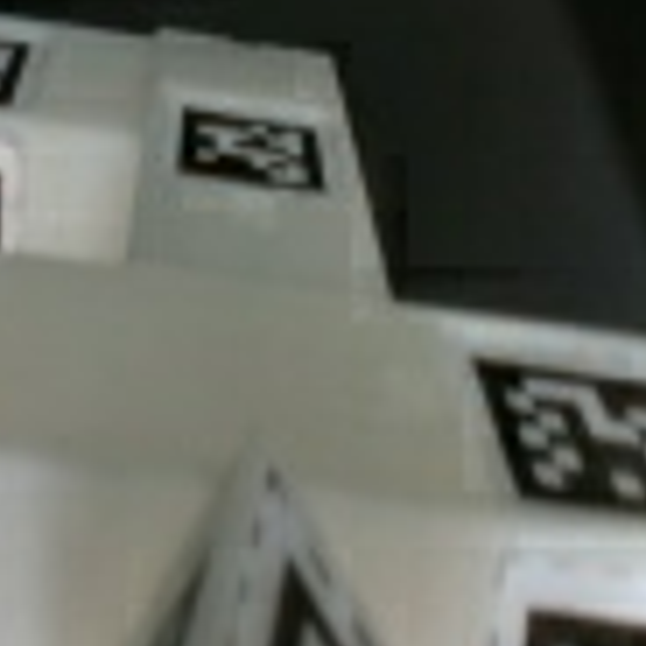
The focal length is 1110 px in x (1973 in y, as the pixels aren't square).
Could you check which is nearer to the camera, the spot at (256, 635) or the spot at (298, 94)?
the spot at (256, 635)
Order the spot at (143, 480) and the spot at (642, 172) by distance to the camera: which is closest?
the spot at (143, 480)
The spot at (52, 66): less than 0.4 m from camera? True or false?
true
Compute the depth of the spot at (438, 635) in camera coordinates.
0.099 m
What's the camera's distance to the spot at (537, 354)?
0.121 m
